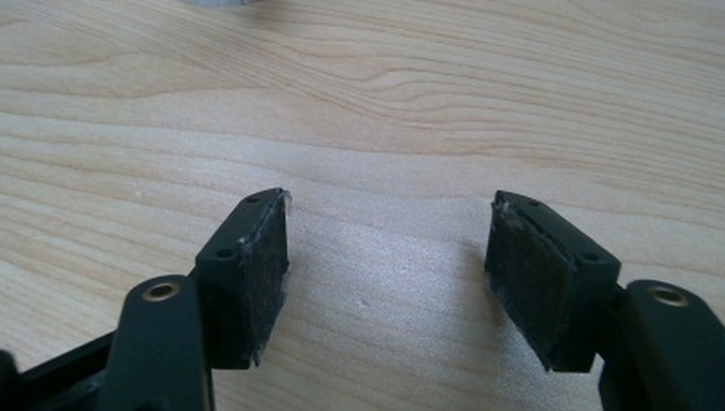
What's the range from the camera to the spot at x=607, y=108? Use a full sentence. In camera coordinates, the spot at x=607, y=108 has a depth of 0.139 m.
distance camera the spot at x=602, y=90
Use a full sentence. Along the camera's viewing axis, the spot at x=602, y=90 is 0.144 m out.
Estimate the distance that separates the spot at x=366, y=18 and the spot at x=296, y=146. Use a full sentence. From the spot at x=366, y=18 to the spot at x=296, y=146 it is 0.070 m.
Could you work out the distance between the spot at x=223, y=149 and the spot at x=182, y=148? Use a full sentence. distance from the spot at x=223, y=149 to the spot at x=182, y=148 is roughly 0.014 m
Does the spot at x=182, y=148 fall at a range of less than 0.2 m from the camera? Yes.
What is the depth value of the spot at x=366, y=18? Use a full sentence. The camera is separated from the spot at x=366, y=18 by 0.160 m.
